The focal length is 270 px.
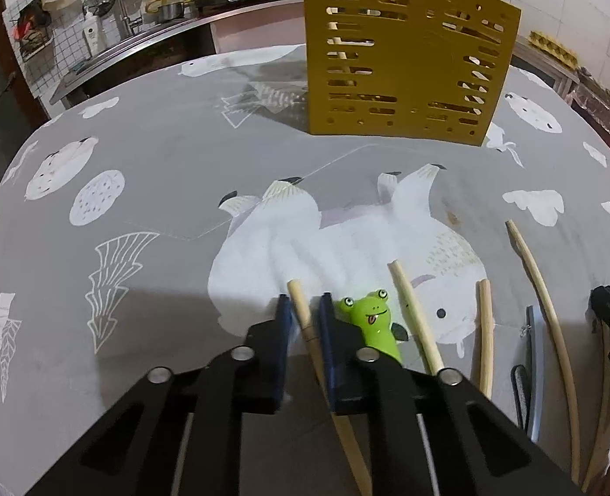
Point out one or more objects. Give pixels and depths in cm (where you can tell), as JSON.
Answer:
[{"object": "worktop", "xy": [164, 185], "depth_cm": 17.0}, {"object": "long curved chopstick", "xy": [545, 308]}, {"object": "short chopstick", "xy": [486, 334], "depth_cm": 10.5}, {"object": "grey-blue flat utensil", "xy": [534, 374]}, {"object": "straight chopstick", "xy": [416, 317], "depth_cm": 11.5}, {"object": "green frog-handled utensil", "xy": [372, 321], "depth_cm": 11.0}]

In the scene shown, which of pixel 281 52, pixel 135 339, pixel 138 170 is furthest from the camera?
pixel 281 52

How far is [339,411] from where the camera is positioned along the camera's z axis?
68 mm

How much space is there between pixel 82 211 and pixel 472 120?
0.323 metres

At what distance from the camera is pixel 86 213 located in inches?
6.38

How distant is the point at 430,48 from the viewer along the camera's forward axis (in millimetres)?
125

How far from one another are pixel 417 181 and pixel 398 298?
0.083 meters

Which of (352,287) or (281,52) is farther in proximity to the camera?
(281,52)

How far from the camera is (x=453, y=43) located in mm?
118

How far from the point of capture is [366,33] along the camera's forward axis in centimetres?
12.3

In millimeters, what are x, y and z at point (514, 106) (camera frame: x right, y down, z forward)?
(266, -174, 228)

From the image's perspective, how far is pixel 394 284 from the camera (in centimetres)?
12.7

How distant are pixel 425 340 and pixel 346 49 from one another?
169 millimetres

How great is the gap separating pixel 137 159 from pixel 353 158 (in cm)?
17.8

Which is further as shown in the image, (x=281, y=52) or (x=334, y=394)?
(x=281, y=52)

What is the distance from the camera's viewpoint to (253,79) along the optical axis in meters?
0.248

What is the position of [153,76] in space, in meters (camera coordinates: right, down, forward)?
(-0.221, -0.247, 0.290)

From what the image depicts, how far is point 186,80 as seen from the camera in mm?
263
